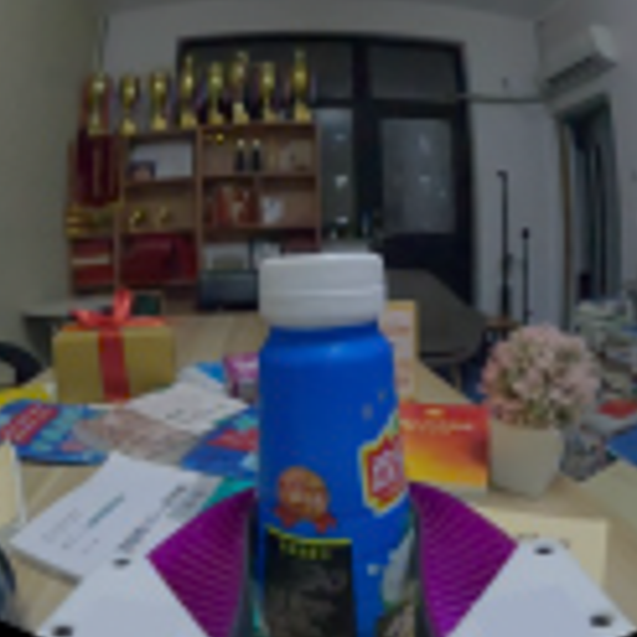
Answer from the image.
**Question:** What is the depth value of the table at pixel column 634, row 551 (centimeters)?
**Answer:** approximately 27.4 centimeters

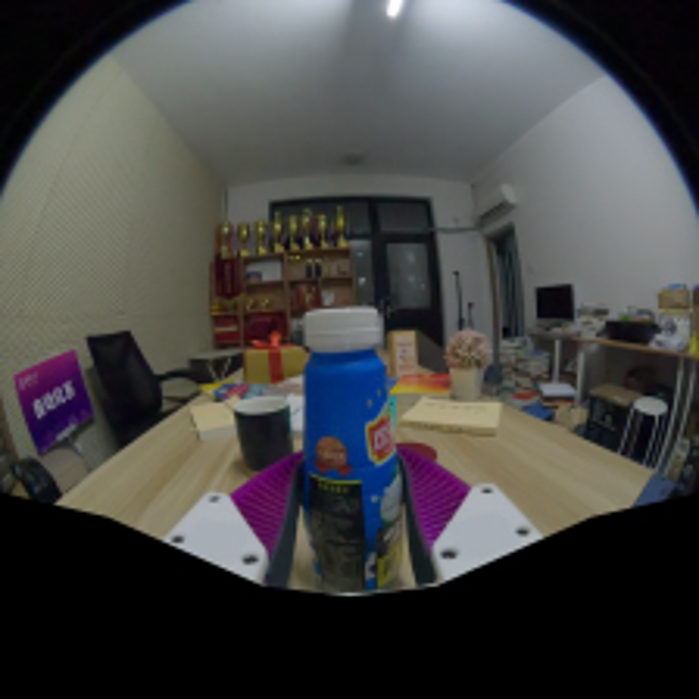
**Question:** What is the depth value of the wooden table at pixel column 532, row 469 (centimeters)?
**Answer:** approximately 28.6 centimeters

